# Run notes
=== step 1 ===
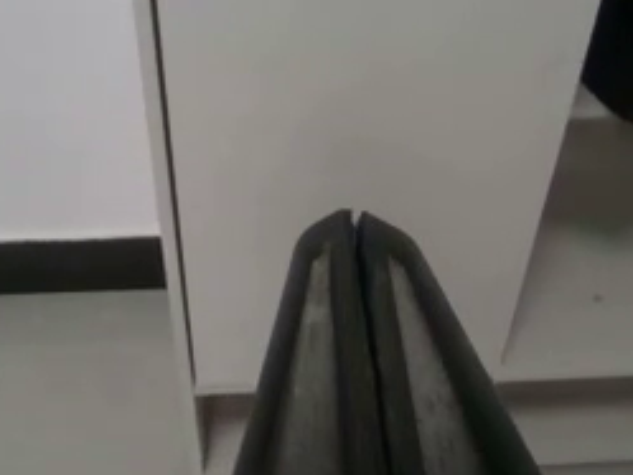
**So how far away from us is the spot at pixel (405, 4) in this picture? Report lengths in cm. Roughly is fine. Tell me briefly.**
The camera is 46 centimeters from the spot at pixel (405, 4).

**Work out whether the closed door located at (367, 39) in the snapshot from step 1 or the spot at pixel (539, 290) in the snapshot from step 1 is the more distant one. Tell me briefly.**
The spot at pixel (539, 290) in the snapshot from step 1 is deeper.

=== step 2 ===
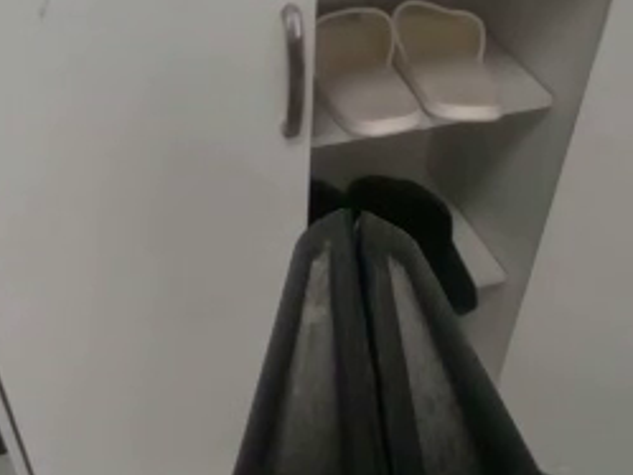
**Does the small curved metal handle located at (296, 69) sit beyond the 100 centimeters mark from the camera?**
no

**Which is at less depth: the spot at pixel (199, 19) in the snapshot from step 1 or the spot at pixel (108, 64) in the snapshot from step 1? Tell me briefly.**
The spot at pixel (199, 19) in the snapshot from step 1 is closer to the camera.

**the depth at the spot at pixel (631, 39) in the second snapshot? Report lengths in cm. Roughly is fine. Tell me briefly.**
The depth is 62 centimeters.

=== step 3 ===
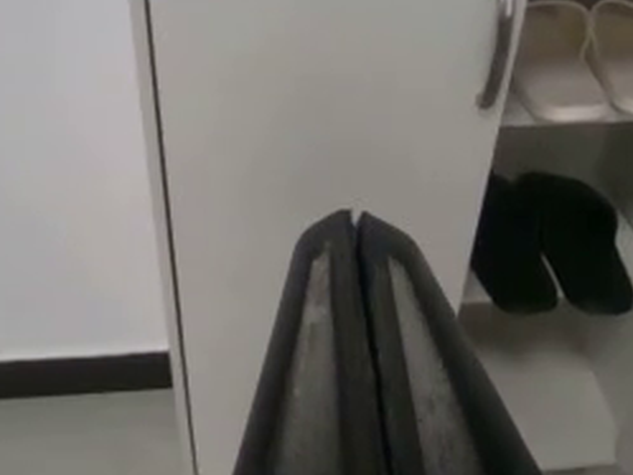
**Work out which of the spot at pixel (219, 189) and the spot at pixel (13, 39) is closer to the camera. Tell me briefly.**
The spot at pixel (219, 189) is closer to the camera.

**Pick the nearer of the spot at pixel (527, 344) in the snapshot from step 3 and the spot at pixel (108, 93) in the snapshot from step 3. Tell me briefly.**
The closer one is the spot at pixel (108, 93) in the snapshot from step 3.

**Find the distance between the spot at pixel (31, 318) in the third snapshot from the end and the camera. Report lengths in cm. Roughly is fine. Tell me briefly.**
89 centimeters, roughly.

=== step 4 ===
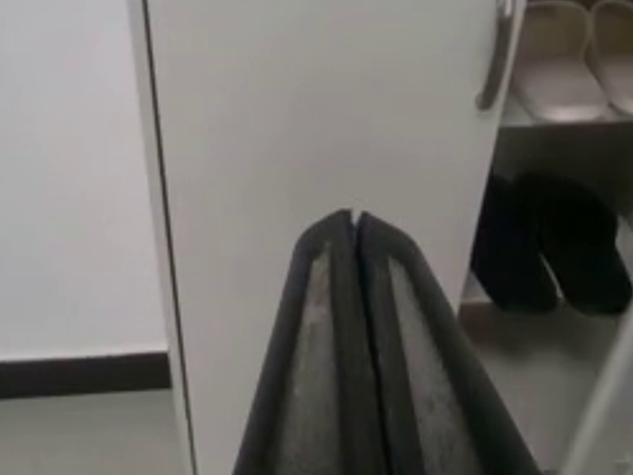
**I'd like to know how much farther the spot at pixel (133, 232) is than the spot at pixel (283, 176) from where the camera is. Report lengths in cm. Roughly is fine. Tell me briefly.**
It's 37 centimeters farther away.

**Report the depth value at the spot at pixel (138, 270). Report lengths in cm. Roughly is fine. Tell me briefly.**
Approximately 102 centimeters.

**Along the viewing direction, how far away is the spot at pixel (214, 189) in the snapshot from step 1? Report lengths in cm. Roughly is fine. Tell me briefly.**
52 centimeters, roughly.

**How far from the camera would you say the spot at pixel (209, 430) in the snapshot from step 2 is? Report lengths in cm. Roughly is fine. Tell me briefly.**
Estimated at 74 centimeters.

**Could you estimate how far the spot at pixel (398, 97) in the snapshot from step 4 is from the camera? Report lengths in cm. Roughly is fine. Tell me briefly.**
The camera is 58 centimeters from the spot at pixel (398, 97) in the snapshot from step 4.

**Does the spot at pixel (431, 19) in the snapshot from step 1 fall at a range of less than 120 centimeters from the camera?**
yes

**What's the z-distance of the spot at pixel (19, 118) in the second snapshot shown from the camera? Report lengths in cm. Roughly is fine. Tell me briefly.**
Looks like 48 centimeters.

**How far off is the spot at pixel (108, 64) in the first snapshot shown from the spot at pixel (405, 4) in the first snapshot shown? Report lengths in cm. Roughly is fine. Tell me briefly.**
39 centimeters or so.

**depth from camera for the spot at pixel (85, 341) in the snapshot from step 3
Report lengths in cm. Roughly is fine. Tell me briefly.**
Somewhere near 109 centimeters.

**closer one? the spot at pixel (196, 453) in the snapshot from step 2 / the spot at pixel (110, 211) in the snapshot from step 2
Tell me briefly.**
It looks like the spot at pixel (110, 211) in the snapshot from step 2 is nearer.

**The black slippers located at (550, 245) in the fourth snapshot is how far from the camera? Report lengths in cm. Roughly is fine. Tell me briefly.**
About 89 centimeters from the camera.

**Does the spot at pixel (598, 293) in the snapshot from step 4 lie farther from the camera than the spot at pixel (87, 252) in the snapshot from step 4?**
no

